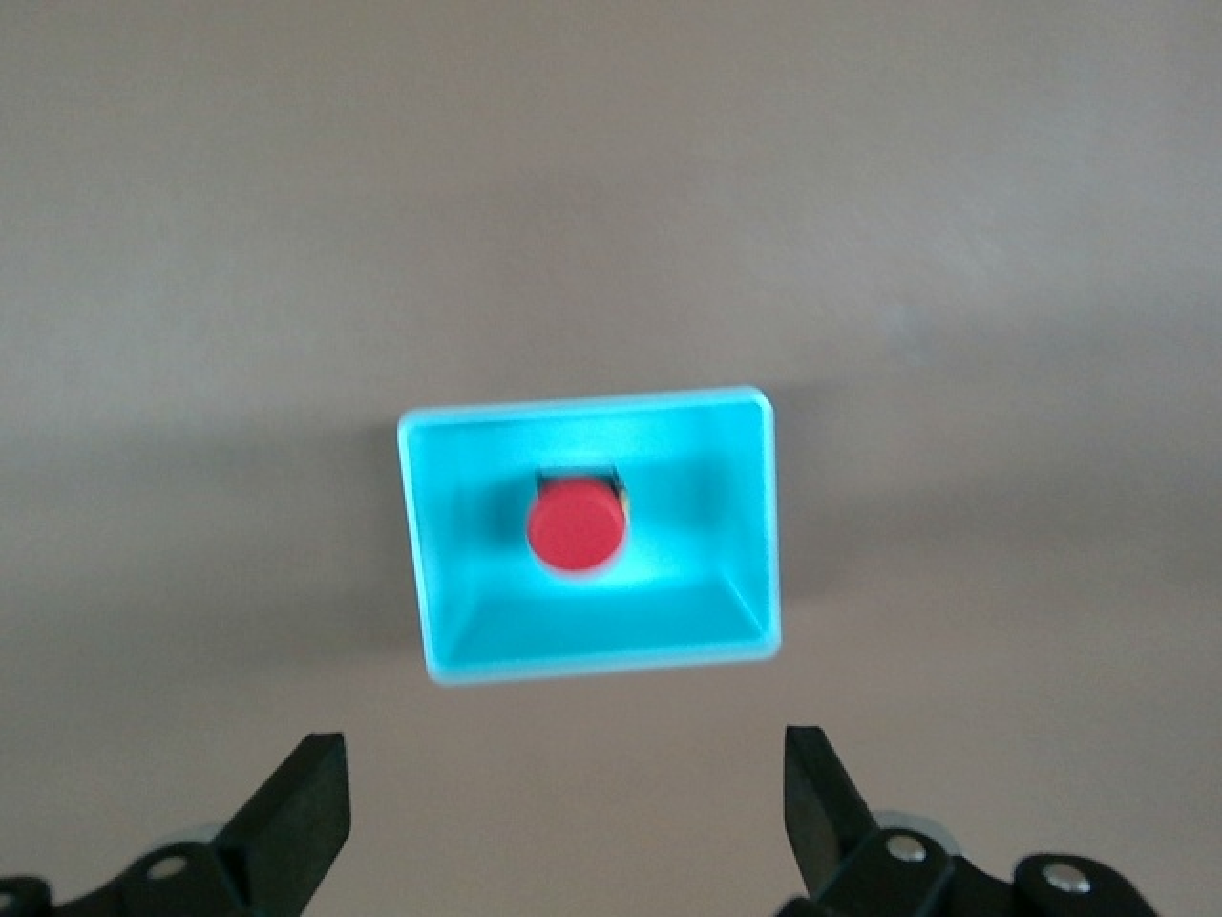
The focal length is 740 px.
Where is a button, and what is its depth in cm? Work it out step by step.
Position in the image: (573, 528)
Edges: (527, 525), (625, 525)
Size in pixels = 625 - 527 = 98 px
Actual size ~ 3.6 cm
Distance from the camera = focal length * actual size / size in pixels = 740 * 3.6 / 98 = 27.2 cm
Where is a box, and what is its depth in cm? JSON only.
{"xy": [434, 574], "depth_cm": 30.1}
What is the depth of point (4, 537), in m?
0.345
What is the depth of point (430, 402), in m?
0.346
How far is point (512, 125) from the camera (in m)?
0.328
